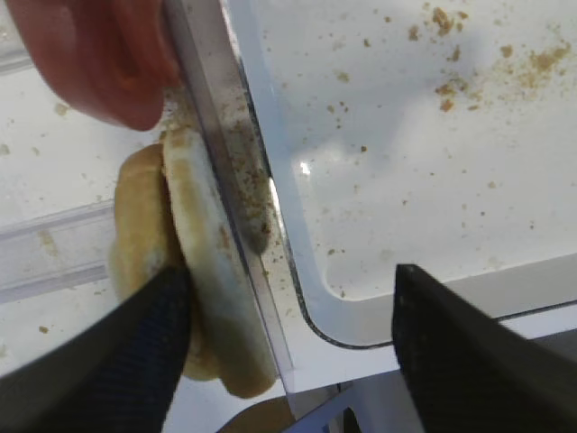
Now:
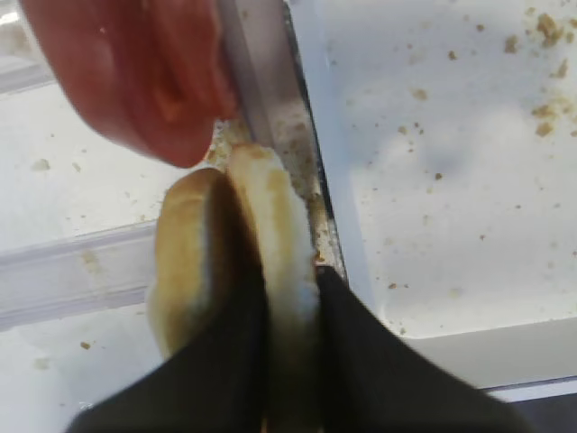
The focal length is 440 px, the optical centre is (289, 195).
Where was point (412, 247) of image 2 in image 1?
[346, 215]
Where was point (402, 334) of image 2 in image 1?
[342, 297]
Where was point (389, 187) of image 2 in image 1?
[323, 160]
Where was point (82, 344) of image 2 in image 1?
[40, 328]
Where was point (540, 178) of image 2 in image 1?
[447, 148]
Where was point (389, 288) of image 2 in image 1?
[328, 253]
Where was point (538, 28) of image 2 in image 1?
[434, 19]
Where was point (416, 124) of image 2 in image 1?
[342, 103]
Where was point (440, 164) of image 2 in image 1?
[365, 139]
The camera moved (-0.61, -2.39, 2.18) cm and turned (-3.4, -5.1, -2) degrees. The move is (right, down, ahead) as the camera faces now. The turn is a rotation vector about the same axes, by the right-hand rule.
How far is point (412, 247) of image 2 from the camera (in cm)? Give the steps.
In image 1: (346, 215)
Lens distortion: small
Without the rotation = (346, 215) rotated by (3.4, 5.1, 2) degrees = (386, 192)
Parallax in y = 192 - 247 = -55 px
Pixels from centre = 192 - 195 = -3 px
Depth = (focal length × move down - pixels from centre × move ahead) / parallax = (440 × (-2.39) - (-3) × 2.18) / (-55) = (-1051.6 - (-6.54)) / (-55) = -1045.06 / (-55) = 19.0 cm
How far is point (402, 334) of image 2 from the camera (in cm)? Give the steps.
In image 1: (342, 297)
Lens distortion: small
Without the rotation = (342, 297) rotated by (3.4, 5.1, 2) degrees = (378, 274)
Parallax in y = 274 - 334 = -60 px
Pixels from centre = 274 - 195 = 79 px
Depth = (focal length × move down - pixels from centre × move ahead) / parallax = (440 × (-2.39) - 79 × 2.18) / (-60) = (-1051.6 - 172.22) / (-60) = -1223.82 / (-60) = 20.4 cm
